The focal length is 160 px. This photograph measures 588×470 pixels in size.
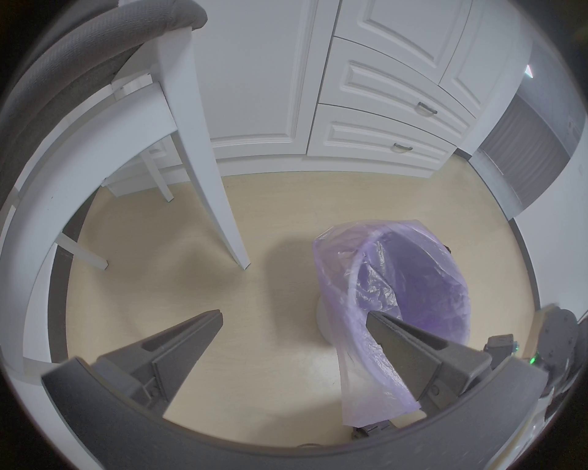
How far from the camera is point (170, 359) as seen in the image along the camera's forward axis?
1.71 inches

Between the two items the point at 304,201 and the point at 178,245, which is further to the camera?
the point at 304,201

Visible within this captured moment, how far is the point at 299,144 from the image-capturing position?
0.471 metres

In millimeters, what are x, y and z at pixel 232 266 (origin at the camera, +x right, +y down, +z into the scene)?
(-156, 80, 390)

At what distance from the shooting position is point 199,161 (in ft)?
0.398

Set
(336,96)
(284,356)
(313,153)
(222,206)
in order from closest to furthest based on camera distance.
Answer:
(222,206)
(284,356)
(336,96)
(313,153)

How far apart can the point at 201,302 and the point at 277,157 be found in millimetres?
494

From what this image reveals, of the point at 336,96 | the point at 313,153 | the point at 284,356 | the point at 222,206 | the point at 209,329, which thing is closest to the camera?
the point at 209,329

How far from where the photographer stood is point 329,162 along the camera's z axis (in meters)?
0.571

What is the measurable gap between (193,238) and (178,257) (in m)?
0.068

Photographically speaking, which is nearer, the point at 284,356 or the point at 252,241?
the point at 284,356

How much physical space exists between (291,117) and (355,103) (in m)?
0.192

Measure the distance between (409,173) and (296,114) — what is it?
2.182 ft

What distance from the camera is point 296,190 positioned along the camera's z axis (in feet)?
1.777

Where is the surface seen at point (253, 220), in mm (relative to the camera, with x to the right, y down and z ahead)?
(-119, -46, 464)

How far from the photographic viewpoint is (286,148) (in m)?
0.477

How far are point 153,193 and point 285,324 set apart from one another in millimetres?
641

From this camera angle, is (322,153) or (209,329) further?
(322,153)

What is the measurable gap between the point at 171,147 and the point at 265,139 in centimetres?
29.0

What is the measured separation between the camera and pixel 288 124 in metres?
0.403

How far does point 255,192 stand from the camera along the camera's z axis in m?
0.517

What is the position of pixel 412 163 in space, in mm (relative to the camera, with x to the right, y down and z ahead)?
(564, -342, 600)

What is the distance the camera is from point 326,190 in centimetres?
56.1
